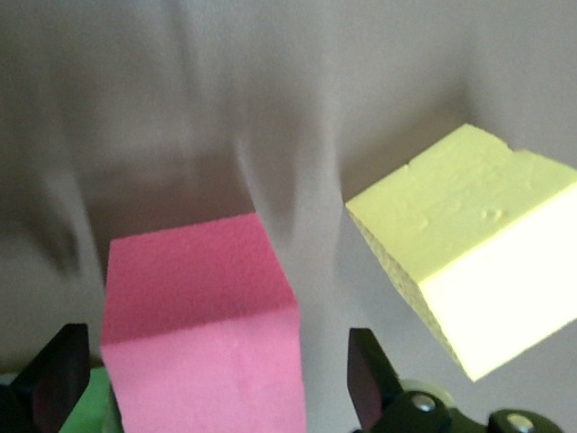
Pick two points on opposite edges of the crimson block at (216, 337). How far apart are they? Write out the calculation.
True size ~ 5.7 cm
Endpoints: (104, 360), (298, 321)
Size in the image = sqrt((298 - 104)**2 + (360 - 321)**2) = 198 px
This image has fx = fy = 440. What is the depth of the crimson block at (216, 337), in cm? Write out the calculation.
Distance from the camera = focal length * true size / size in the image = 440 * 5.7 / 198 = 12.7 cm
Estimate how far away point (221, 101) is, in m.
0.161
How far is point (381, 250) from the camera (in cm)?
17.0
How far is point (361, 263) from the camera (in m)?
0.204
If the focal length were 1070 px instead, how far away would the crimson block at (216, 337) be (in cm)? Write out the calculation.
Distance from the camera = focal length * true size / size in the image = 1070 * 5.7 / 198 = 30.8 cm
